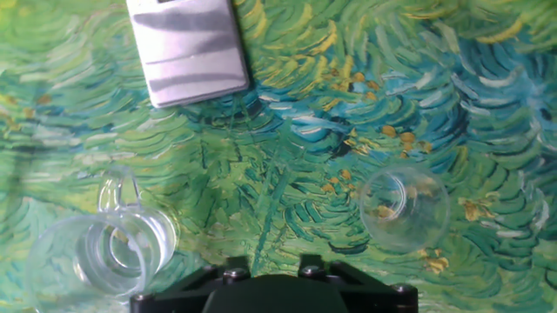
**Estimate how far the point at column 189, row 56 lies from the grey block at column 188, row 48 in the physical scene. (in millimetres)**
9

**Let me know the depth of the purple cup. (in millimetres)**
Not in view.

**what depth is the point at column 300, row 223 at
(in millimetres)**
426

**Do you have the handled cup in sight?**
Yes.

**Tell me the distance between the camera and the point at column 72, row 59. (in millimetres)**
427

